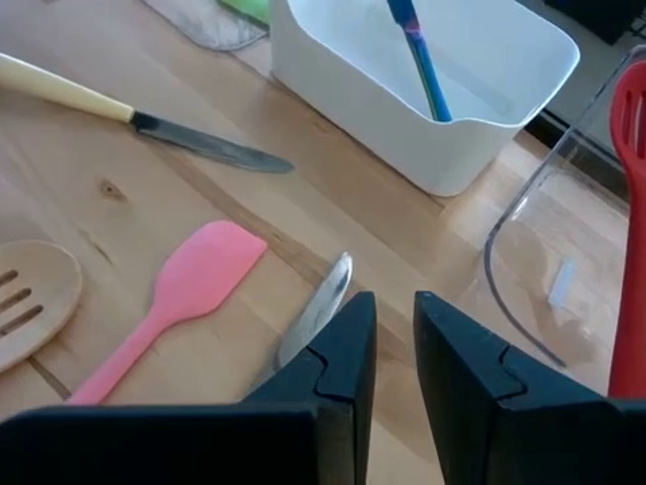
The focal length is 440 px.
What depth would a depth sensor at the camera report for the red spoon at (643, 214) (cm)? Just the number. Answer: 24.4
Depth check: which is nearer the camera, pixel (242, 245) or pixel (113, 372)? Answer: pixel (113, 372)
Find the distance between pixel (385, 100) and the camera. In cm, please. Just the number. Answer: 27.2
Report the depth value at pixel (101, 314). In cm, please. Just the number. Answer: 22.9
I'd like the distance from the camera to pixel (108, 179). In cm, please. Just the number. Answer: 27.0
Compare pixel (537, 61) with pixel (234, 364): which one is closer to the camera? Answer: pixel (234, 364)
